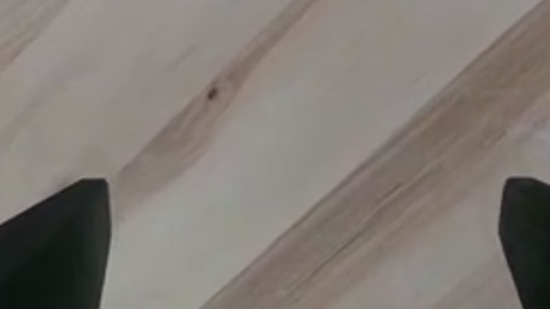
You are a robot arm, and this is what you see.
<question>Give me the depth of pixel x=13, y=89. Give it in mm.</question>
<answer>206 mm from the camera.</answer>
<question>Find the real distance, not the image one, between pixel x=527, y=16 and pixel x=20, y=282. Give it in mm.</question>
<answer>roughly 160 mm</answer>
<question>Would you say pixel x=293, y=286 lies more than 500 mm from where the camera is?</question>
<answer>No.</answer>
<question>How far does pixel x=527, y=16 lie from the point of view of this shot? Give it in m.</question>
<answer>Around 0.191 m.</answer>
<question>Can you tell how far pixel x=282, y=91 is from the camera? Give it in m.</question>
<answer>Looks like 0.201 m.</answer>
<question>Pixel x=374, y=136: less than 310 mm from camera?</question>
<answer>Yes.</answer>
